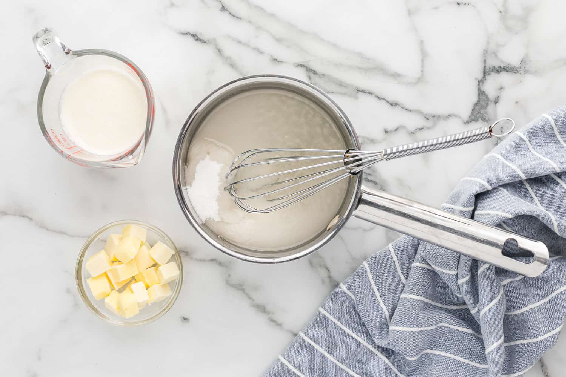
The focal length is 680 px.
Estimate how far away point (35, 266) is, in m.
0.66
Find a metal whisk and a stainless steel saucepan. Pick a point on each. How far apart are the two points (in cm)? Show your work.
Metal whisk: pixel (320, 167), depth ≈ 57.4 cm
Stainless steel saucepan: pixel (354, 196), depth ≈ 55.4 cm
Offset in the image plane ≈ 3.6 cm
Depth offset = 57.4 - 55.4 = 2.0 cm
Straight-line distance = sqrt(offset in the image plane^2 + depth offset^2) = sqrt(3.6^2 + 2.0^2) = 4.1 cm
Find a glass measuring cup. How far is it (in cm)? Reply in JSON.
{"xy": [65, 75], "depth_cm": 62.0}
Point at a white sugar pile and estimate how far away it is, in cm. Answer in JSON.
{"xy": [206, 189], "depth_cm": 58.3}
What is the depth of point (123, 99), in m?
0.61
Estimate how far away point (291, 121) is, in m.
0.58
